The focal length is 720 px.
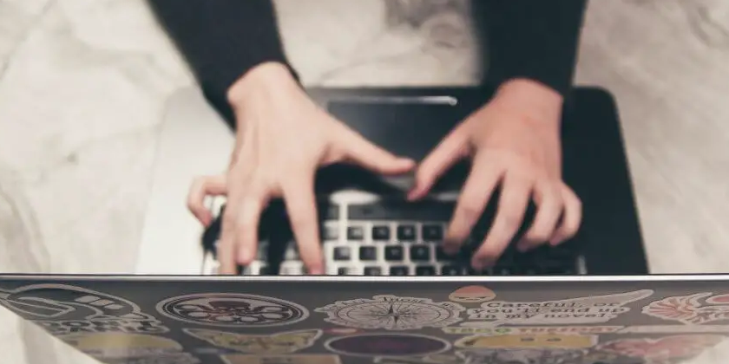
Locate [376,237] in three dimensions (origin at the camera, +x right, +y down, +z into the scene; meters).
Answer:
(0.01, 0.04, 0.47)

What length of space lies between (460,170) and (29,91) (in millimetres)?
350

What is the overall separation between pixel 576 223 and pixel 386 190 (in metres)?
0.13

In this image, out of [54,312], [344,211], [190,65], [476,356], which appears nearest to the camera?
[54,312]

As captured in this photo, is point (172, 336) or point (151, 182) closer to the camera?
point (172, 336)

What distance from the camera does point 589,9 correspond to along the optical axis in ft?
1.95

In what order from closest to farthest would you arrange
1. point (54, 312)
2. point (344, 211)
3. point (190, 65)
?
point (54, 312)
point (344, 211)
point (190, 65)

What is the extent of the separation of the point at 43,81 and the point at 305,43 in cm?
21

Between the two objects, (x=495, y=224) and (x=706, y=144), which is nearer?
(x=495, y=224)

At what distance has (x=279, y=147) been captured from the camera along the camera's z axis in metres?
0.51

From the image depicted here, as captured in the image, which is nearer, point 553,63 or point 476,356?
point 476,356

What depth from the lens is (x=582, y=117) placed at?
54 cm

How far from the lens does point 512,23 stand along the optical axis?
55cm

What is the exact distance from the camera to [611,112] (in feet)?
1.78

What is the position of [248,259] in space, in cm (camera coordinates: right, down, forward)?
(-7, 5, 45)

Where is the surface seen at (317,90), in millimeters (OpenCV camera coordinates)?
(-37, -71, 563)

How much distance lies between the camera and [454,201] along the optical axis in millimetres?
489

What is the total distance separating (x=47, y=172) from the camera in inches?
21.8

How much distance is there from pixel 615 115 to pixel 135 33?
39 cm

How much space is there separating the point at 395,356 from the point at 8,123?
37 cm

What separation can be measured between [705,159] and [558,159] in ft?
0.40

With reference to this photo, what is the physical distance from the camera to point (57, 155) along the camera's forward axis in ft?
1.84

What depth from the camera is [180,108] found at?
0.56 metres
